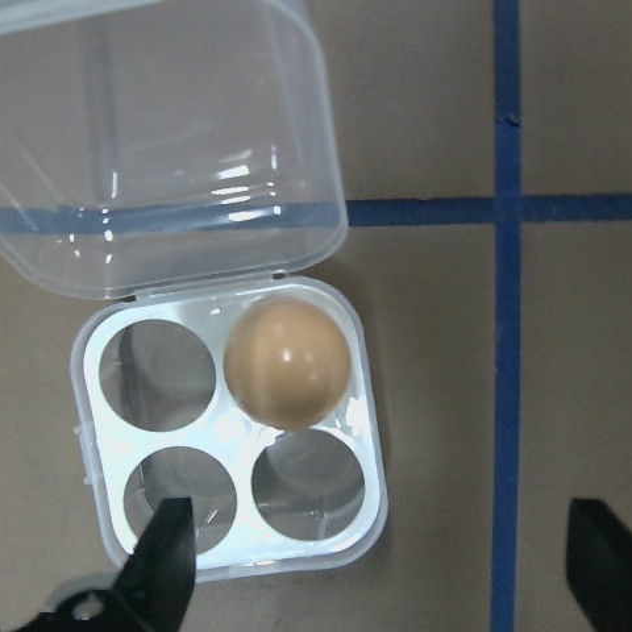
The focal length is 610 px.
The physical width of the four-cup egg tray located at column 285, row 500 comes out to 107 mm.
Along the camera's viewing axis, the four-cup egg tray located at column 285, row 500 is 239 mm out.
